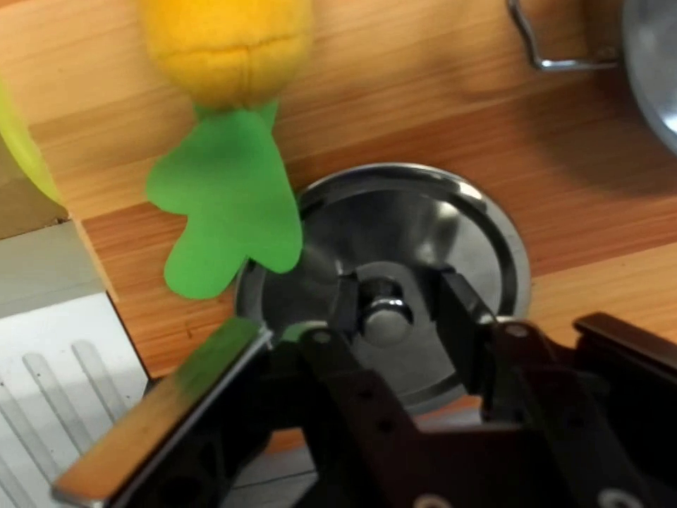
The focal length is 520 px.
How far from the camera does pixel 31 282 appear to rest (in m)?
0.20

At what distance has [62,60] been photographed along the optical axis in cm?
14.1

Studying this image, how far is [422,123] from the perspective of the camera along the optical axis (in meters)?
0.16

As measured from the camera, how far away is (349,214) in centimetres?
15.9

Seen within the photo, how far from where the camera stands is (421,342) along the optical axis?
0.16 m

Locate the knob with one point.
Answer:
(386,324)

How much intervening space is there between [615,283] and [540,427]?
0.383ft

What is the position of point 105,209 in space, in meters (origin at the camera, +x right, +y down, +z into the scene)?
(-0.073, -0.014, 0.159)

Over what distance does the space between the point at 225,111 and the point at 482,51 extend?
0.08m

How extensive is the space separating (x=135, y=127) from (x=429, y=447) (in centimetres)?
12.1

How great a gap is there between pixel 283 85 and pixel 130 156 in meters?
0.06

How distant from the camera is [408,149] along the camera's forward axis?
16.1 centimetres

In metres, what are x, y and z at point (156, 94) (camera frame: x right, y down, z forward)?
(-0.052, -0.045, 0.146)

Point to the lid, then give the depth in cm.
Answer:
(389, 233), 16.2 cm

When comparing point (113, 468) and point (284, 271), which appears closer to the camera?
point (113, 468)

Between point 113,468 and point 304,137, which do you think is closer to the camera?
point 113,468

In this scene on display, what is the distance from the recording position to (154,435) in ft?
0.29

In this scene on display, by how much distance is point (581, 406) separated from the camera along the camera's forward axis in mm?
92

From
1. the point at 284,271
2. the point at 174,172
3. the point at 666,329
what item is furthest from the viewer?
the point at 666,329
